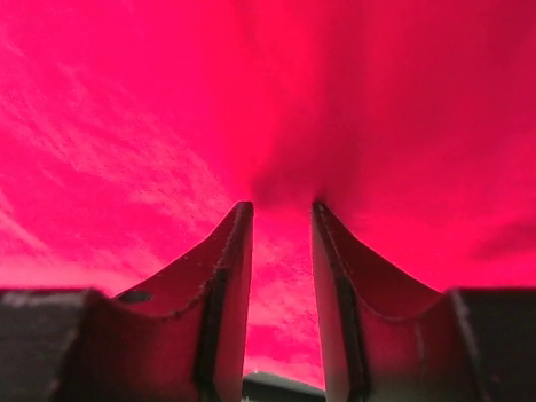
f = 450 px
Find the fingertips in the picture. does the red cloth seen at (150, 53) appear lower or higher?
Higher
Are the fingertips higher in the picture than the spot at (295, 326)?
Yes
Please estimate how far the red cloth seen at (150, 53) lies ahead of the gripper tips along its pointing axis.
2.3 cm
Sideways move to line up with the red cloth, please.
Left by 3.7 cm
